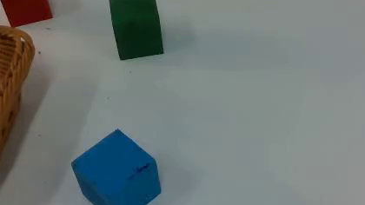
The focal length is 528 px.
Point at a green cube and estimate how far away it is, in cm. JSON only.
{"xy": [136, 25], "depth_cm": 53.9}
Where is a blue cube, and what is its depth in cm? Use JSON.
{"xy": [118, 176], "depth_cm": 41.4}
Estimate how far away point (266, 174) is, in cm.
46.8
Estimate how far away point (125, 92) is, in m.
0.541
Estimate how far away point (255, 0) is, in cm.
63.0
